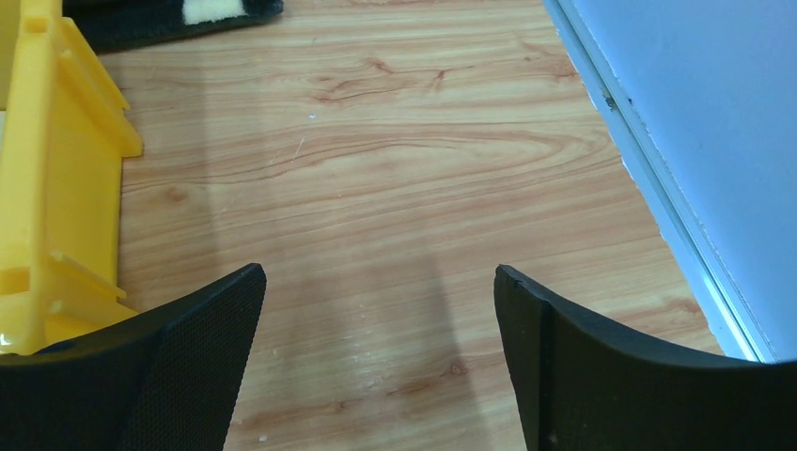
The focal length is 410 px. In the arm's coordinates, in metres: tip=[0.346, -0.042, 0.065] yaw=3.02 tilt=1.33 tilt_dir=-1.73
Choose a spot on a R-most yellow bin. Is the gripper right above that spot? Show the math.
R-most yellow bin: at (68, 136)
Where the gripper would land: (366, 308)
Error right in the image ≈ -0.114 m
Error up in the image ≈ 0.042 m
Image right, in the arm's axes = (cos(yaw), sin(yaw)) = (cos(3.02), sin(3.02)) = (-0.993, 0.121)
Image up, in the arm's axes = (-sin(yaw), cos(yaw)) = (-0.121, -0.993)
Move = error right * image right + error up * image up = -0.114 * (-0.993, 0.121) + 0.042 * (-0.121, -0.993) = (0.108, -0.056) m
Target = tip + move = (0.346, -0.042) + (0.108, -0.056) = (0.454, -0.098) m
Length of the move = sqrt(0.108^2 + (-0.056)^2) = 0.122 m
Lined up (within 0.02 m)? 0.122 >= 0.02, so no
